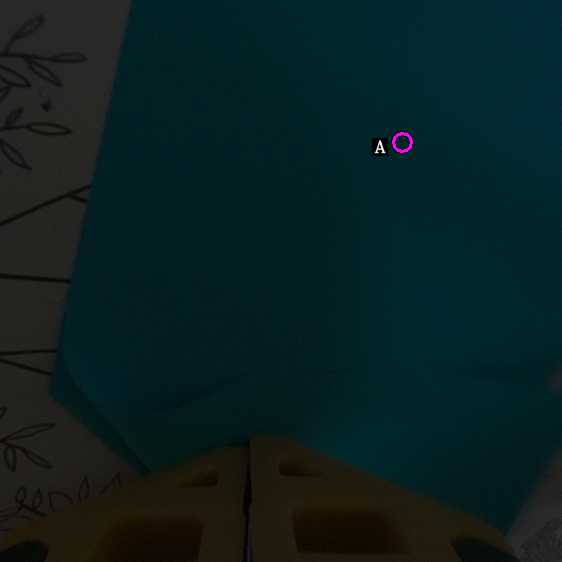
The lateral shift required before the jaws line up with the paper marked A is 1.9 cm to the right.
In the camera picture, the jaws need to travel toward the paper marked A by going up.
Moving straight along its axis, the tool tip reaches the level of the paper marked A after 0.6 cm.
